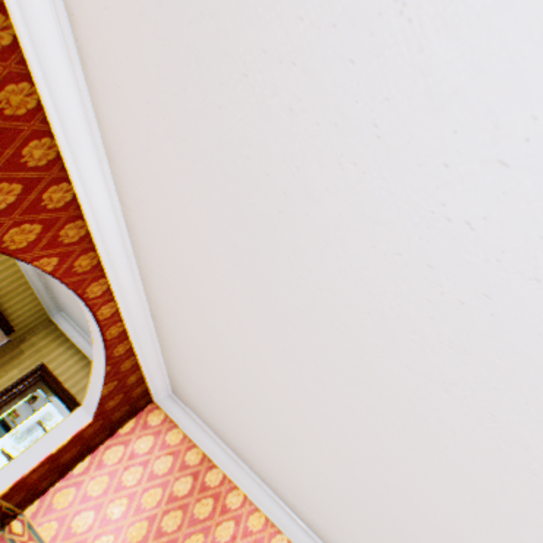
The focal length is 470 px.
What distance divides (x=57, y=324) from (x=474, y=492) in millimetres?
8184

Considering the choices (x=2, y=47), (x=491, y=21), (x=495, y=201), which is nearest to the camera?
(x=491, y=21)

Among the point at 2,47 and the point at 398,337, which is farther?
the point at 2,47

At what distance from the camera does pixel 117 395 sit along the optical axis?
550 cm

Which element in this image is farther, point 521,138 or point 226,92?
point 226,92

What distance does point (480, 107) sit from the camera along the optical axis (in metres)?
1.16

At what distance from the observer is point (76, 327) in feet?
28.8

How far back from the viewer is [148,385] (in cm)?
591

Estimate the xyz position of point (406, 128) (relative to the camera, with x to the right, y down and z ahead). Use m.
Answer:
(0.41, -0.43, 1.36)

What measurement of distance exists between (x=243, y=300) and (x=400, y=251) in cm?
144

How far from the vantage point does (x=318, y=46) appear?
1.42m

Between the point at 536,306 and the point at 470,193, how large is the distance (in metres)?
0.42

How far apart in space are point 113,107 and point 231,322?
1524 mm

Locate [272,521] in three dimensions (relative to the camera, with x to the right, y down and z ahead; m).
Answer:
(0.05, 2.92, 5.48)

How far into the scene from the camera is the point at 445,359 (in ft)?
6.04

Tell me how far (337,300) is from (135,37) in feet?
4.82

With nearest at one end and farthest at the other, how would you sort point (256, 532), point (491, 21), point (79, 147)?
point (491, 21) → point (79, 147) → point (256, 532)

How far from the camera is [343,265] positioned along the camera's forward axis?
1980 mm

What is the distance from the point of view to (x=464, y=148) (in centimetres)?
125

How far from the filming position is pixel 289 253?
7.35 ft

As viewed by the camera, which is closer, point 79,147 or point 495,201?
point 495,201

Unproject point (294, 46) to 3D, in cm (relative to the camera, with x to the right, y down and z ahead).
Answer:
(8, -72, 149)

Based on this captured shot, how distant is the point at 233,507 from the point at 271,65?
5303mm
